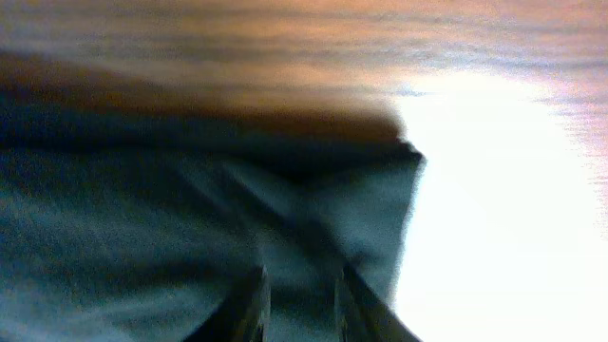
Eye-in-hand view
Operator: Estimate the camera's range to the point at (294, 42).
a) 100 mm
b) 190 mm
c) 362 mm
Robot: a
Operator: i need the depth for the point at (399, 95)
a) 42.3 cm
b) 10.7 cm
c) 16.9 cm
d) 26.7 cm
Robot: b
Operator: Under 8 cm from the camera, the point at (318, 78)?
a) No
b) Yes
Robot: a
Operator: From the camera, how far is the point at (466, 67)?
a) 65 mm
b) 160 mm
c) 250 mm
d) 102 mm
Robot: d
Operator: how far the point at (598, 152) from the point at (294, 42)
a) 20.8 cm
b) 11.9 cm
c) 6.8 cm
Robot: b
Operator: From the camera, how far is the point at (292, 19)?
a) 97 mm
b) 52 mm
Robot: a
